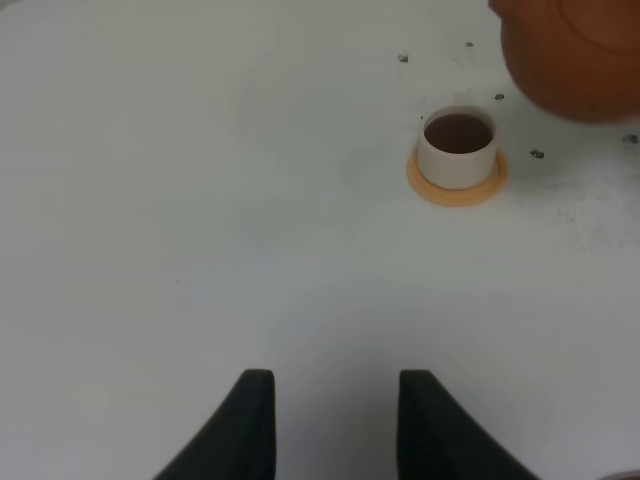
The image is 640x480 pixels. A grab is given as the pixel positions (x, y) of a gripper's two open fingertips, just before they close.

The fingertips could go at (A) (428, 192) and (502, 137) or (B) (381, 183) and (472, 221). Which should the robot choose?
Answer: A

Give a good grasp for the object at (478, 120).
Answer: [[402, 154], [510, 161]]

